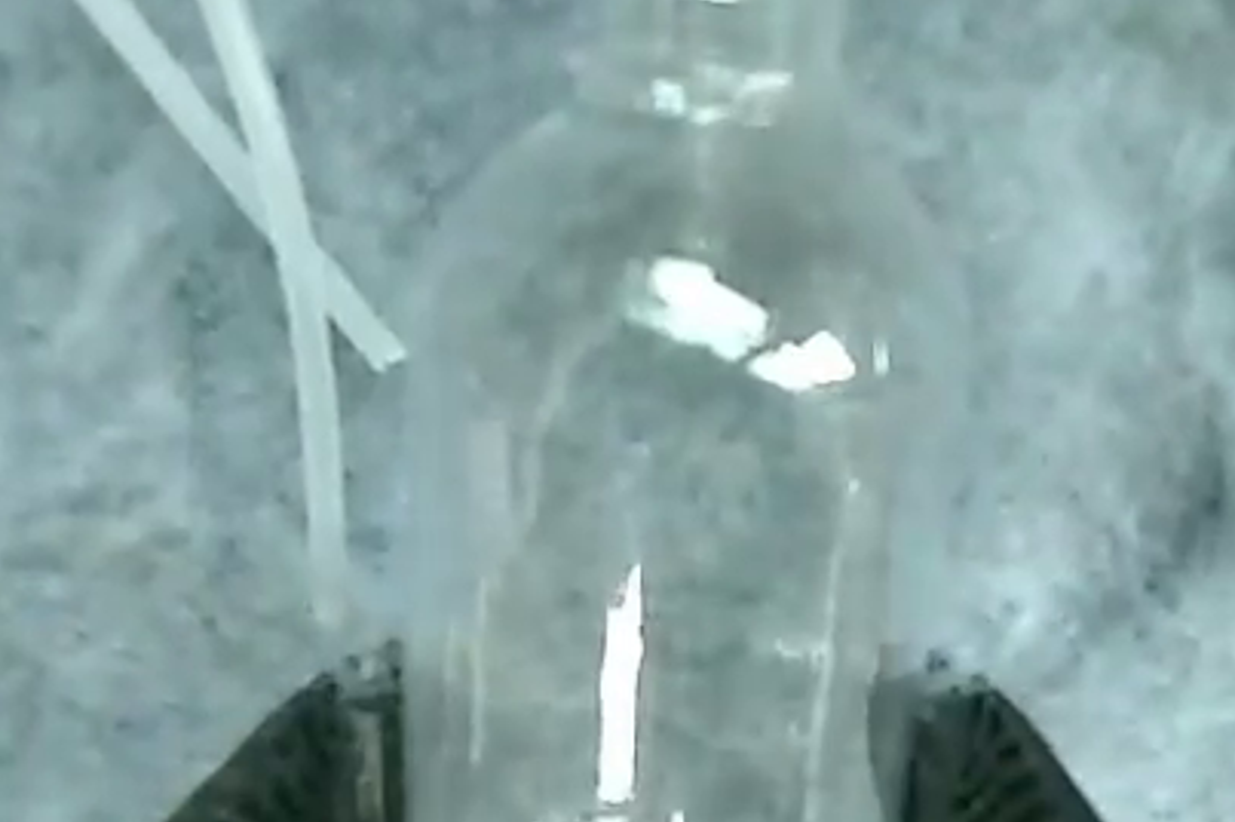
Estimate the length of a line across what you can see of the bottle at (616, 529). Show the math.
True size: about 4.7 cm
Opposite edges: (410, 523), (937, 539)
Size in the image = sqrt((937 - 410)^2 + (539 - 523)^2) = 527 px
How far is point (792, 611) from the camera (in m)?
0.119
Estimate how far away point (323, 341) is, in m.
0.122
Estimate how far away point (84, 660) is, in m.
0.132
